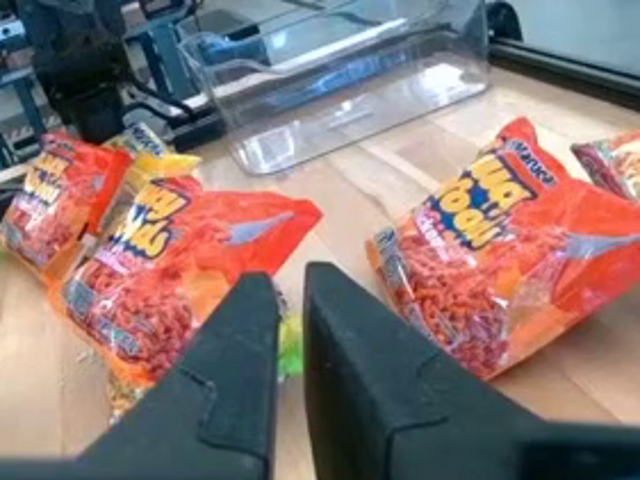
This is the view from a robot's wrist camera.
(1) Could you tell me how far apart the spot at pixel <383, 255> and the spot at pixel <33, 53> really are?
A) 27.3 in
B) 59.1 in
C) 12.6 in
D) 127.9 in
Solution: C)
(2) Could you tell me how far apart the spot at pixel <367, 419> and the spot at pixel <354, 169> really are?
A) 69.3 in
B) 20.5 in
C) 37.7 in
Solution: B)
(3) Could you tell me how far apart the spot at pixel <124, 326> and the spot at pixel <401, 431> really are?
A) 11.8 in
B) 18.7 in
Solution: A)
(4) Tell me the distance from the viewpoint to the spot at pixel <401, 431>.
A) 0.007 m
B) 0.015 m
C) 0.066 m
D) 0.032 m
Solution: C)
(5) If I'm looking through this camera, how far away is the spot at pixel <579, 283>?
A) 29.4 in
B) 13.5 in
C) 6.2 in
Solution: B)
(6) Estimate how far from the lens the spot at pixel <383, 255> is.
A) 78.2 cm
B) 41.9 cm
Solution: B)
